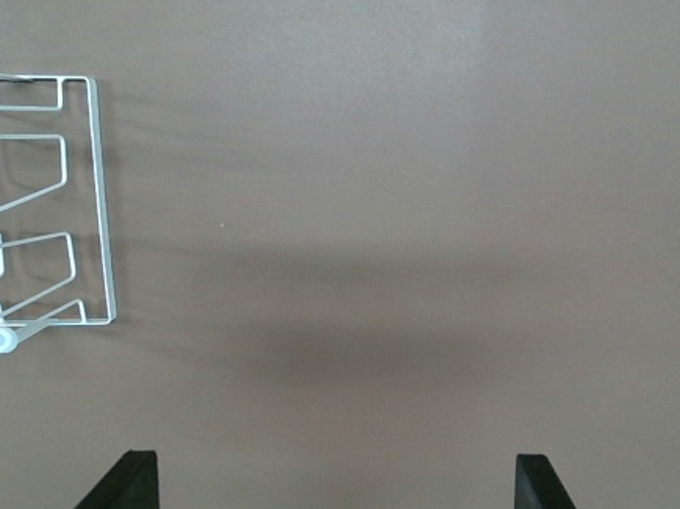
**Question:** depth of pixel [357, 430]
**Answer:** Estimated at 59.9 centimetres.

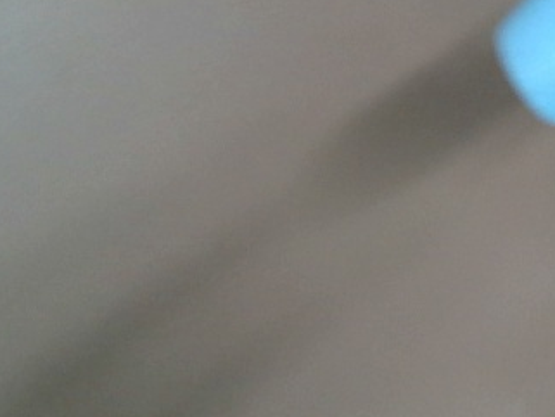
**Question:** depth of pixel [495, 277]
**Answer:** Estimated at 64.2 centimetres.

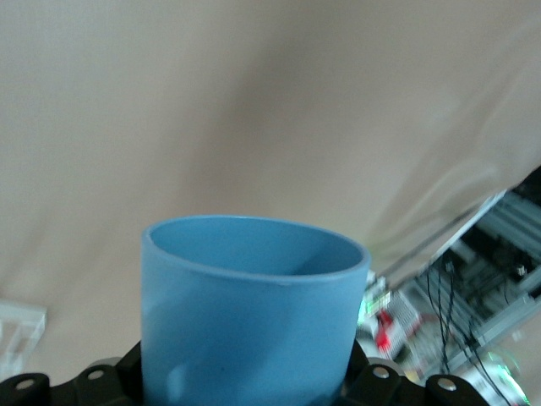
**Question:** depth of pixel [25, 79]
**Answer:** Estimated at 34.8 centimetres.

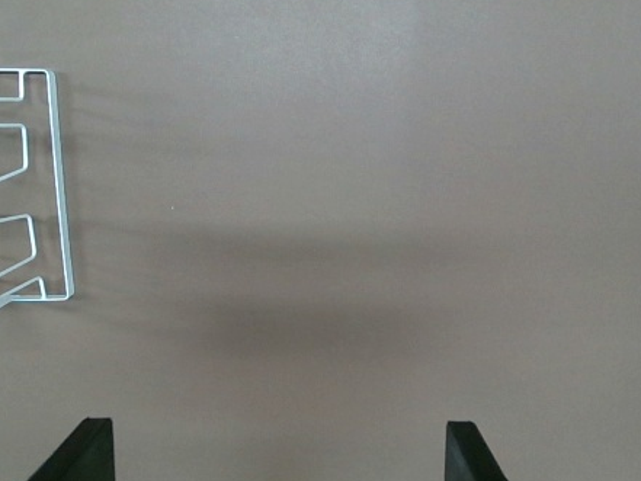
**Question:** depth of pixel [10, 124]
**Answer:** Estimated at 52.9 centimetres.

